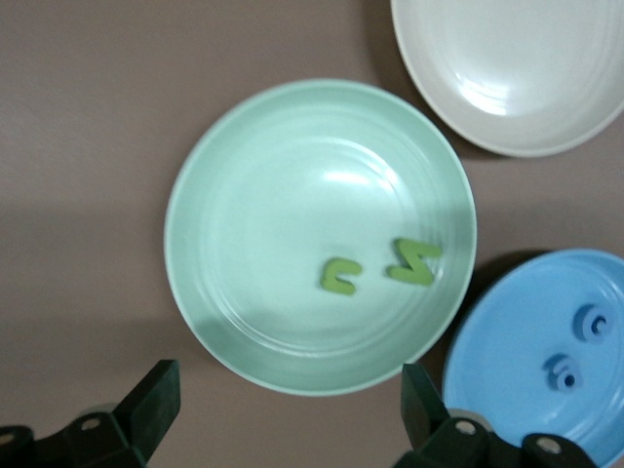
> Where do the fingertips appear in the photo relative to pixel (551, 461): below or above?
Above.
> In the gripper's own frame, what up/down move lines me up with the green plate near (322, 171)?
Up: 3.9 inches.
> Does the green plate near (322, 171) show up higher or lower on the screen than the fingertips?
Higher.
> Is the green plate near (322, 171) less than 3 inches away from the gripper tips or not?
No.
